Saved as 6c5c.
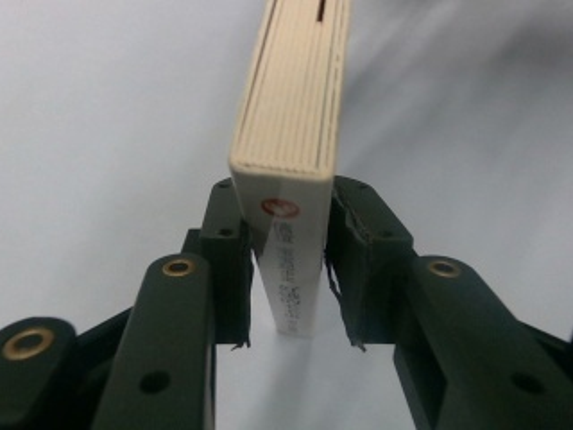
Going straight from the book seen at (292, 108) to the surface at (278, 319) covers 10.1 cm.
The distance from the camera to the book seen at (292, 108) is 7.1 cm.
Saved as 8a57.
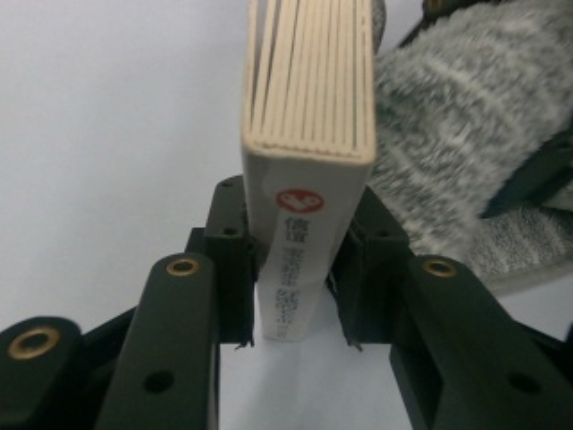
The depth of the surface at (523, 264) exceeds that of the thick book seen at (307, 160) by 11.3 cm.
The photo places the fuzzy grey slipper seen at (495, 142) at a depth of 10.7 cm.
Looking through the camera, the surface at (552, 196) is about 15.4 cm away.
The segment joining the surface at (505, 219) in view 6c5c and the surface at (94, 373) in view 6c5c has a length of 19.7 cm.
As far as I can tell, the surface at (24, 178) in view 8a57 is 19.2 cm from the camera.
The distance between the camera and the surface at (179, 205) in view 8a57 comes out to 18.6 cm.
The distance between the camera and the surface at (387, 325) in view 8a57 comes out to 8.6 cm.
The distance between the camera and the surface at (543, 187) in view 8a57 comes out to 15.1 cm.
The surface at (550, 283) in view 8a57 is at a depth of 17.1 cm.
